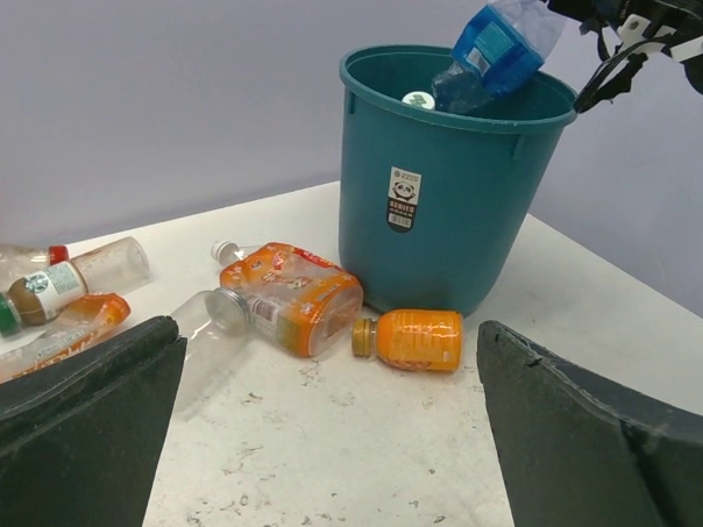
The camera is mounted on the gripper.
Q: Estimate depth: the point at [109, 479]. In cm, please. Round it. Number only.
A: 10
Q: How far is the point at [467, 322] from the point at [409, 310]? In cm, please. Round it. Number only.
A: 11
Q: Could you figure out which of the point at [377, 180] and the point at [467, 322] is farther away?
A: point at [467, 322]
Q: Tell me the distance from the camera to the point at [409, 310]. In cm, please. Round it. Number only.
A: 55
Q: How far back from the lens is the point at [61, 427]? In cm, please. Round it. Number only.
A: 9
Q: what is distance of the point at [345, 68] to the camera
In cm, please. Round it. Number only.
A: 50
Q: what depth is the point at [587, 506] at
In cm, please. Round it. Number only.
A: 8
